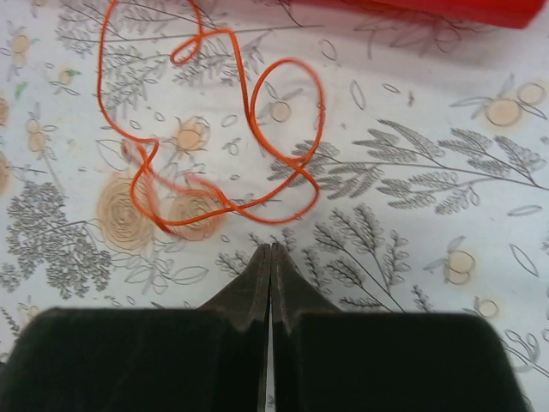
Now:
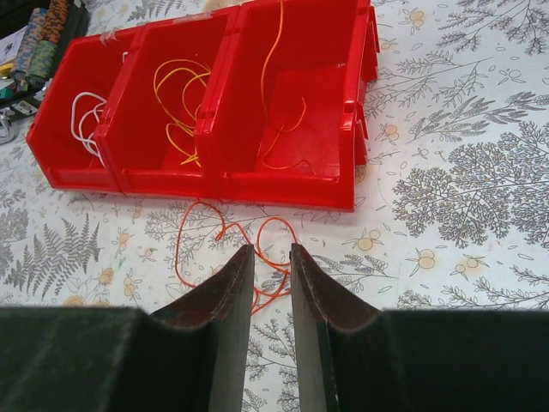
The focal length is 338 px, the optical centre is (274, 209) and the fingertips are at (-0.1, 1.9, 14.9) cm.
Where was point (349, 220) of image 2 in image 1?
[479, 54]
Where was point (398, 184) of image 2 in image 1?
out of view
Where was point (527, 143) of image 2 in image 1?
out of view
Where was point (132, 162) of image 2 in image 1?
out of view
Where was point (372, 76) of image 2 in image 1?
out of view
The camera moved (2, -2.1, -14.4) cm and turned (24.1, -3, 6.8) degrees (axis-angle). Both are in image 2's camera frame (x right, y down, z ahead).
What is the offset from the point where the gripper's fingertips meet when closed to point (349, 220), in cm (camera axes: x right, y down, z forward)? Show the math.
Same point in image 1: (479, 54)
Lens distortion: small
Without the rotation = (479, 54) rotated by (-24.1, 3, -6.8) degrees = (470, 182)
Disparity in x = 470 - 349 = 121 px
Pixels from centre = 470 - 274 = 196 px
Depth = (focal length * move right - pixels from centre * move ahead) / disparity = (338 * 2 - 196 * (-14.4)) / 121 = (676 - (-2822.4)) / 121 = 3498.4 / 121 = 28.9 cm
Right of the camera = (x - centre x) * depth / focal length = (349 - 274) * 28.9 / 338 = 6.4 cm
Down from the camera = (y - centre y) * depth / focal length = (220 - 209) * 28.9 / 338 = 0.9 cm
From the fingertips = (right, down, depth) - fingertips = (6.4, 0.9, 28.9) - (-0.1, 1.9, 14.9) = (6.5, -1.0, 14.0) cm
Between the fingers? no
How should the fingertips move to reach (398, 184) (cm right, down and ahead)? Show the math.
Same point in image 1: out of view, so can't triangulate
Estimated depth ≈ 28.0 cm
Right of the camera = (x - centre x) * depth / focal length = (398 - 274) * 28.0 / 338 = 10.3 cm
Down from the camera = (y - centre y) * depth / focal length = (184 - 209) * 28.0 / 338 = -2.1 cm
From the fingertips = (right, down, depth) - fingertips = (10.3, -2.1, 28.0) - (-0.1, 1.9, 14.9) = (10.4, -4.0, 13.1) cm
Between the fingers? no
